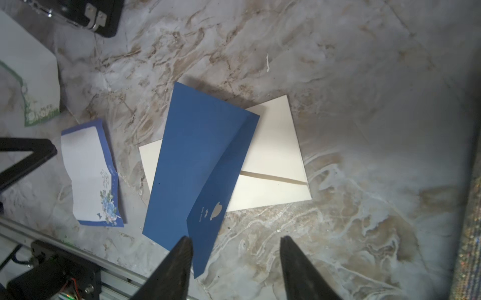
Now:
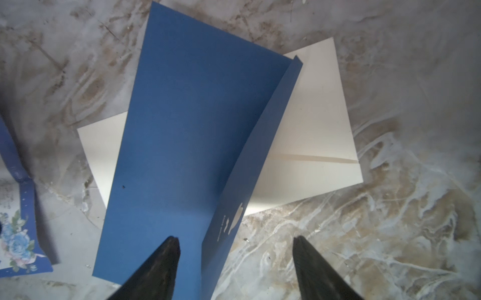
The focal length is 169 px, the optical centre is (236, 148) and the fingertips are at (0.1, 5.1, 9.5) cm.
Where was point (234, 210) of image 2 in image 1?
[212, 205]
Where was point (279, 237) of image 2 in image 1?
[251, 230]
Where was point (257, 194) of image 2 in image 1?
[236, 198]
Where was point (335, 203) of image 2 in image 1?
[292, 212]
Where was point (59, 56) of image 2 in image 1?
[132, 106]
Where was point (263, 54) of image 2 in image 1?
[235, 109]
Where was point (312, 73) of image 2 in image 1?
[272, 119]
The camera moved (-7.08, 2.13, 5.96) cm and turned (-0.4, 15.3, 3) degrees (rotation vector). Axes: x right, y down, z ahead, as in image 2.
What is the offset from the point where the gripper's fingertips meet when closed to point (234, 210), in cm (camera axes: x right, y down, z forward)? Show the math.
Same point in image 1: (212, 205)
Lens distortion: small
Without the rotation = (212, 205) rotated by (0.4, -15.3, -3) degrees = (166, 210)
Parallax in x = 166 - 234 = -68 px
Pixels from centre = 166 - 236 = -70 px
Depth = (focal length * move right - pixels from centre * move ahead) / parallax = (169 * (-7.08) - (-70) * 5.96) / (-68) = (-1196.52 - (-417.2)) / (-68) = -779.32 / (-68) = 11.5 cm
Right of the camera: about -0.2 cm
Down from the camera: about 3.9 cm
Offset = (right, down, depth) - fingertips = (-0.2, 3.9, 11.5) - (0.1, 5.1, 9.5) = (-0.3, -1.2, 2.0) cm
Is that point where the fingertips would close? no
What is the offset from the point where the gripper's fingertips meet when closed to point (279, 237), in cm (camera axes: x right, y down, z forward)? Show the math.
Same point in image 1: (251, 230)
Lens distortion: small
Without the rotation = (251, 230) rotated by (0.4, -15.3, -3) degrees = (210, 230)
Parallax in x = 210 - 279 = -69 px
Pixels from centre = 210 - 236 = -26 px
Depth = (focal length * move right - pixels from centre * move ahead) / parallax = (169 * (-7.08) - (-26) * 5.96) / (-69) = (-1196.52 - (-154.96)) / (-69) = -1041.56 / (-69) = 15.1 cm
Right of the camera: about 3.9 cm
Down from the camera: about 7.4 cm
Offset = (right, down, depth) - fingertips = (3.9, 7.4, 15.1) - (0.1, 5.1, 9.5) = (3.8, 2.3, 5.6) cm
Is that point where the fingertips would close? no
